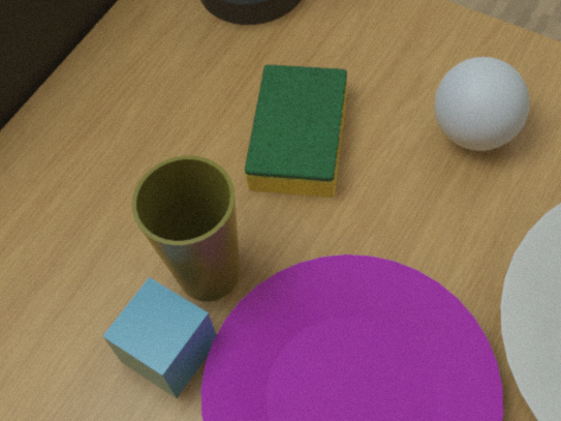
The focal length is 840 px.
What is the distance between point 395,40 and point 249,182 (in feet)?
0.649

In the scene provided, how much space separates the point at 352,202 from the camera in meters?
0.665

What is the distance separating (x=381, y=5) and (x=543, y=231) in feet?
0.895

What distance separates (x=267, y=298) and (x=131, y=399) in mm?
120

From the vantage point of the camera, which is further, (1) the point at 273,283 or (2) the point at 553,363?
(1) the point at 273,283

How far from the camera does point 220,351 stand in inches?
23.40

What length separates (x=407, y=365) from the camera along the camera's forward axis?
591 mm

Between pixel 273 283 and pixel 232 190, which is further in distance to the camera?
pixel 273 283

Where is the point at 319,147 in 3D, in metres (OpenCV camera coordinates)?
(0.031, -0.050, 0.656)

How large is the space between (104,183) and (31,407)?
0.190 meters

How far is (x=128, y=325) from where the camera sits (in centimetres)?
57.1

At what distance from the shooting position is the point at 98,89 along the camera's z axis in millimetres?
743

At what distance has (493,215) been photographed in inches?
25.55

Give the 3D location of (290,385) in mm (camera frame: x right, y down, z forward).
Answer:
(7, 123, 590)

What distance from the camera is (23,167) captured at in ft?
2.320

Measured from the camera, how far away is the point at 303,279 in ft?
2.030
